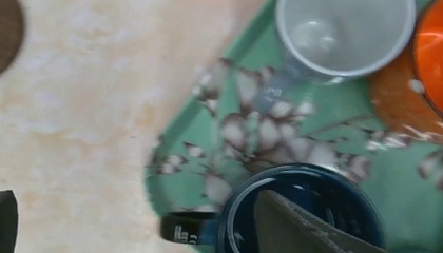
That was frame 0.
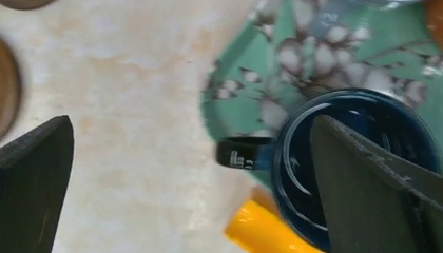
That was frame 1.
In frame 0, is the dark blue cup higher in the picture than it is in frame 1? no
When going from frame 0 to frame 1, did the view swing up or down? down
